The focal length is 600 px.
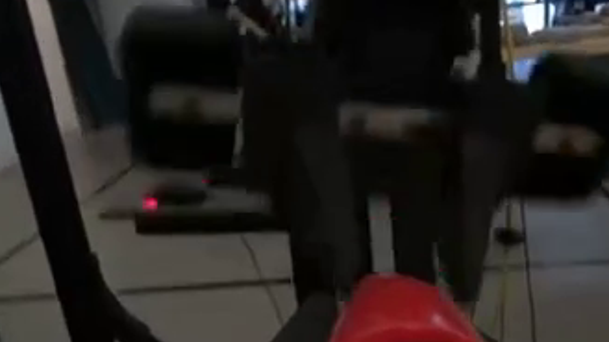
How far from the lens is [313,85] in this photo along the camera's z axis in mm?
222

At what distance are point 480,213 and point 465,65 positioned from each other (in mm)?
71

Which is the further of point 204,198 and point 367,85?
point 204,198

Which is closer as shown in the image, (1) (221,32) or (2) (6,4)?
(1) (221,32)

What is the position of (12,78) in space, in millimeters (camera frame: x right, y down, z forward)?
(-279, -87, 589)

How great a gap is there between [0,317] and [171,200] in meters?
2.303

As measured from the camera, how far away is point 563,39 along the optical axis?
241.2 cm

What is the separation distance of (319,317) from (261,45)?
0.521 ft

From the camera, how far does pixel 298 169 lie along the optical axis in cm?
21.7

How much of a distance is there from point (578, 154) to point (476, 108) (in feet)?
0.208

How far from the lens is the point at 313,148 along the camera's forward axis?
21.5 centimetres

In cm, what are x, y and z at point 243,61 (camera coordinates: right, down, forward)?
(-2.3, -4.1, 23.2)

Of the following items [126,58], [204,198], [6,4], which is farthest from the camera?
[204,198]

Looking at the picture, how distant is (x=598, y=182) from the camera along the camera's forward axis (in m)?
0.259

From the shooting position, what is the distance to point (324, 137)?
0.712ft

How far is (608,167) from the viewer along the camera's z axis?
255mm

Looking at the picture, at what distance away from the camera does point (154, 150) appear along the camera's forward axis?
244 mm

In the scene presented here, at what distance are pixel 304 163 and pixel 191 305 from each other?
9.033ft

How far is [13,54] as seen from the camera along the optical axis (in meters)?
0.585

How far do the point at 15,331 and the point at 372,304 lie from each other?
3.128 metres

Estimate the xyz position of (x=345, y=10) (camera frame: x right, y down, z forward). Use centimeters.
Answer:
(1.6, -6.2, 23.6)

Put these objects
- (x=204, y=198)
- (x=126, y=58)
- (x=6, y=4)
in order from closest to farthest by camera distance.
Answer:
(x=126, y=58) → (x=6, y=4) → (x=204, y=198)

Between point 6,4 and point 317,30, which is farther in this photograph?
point 6,4
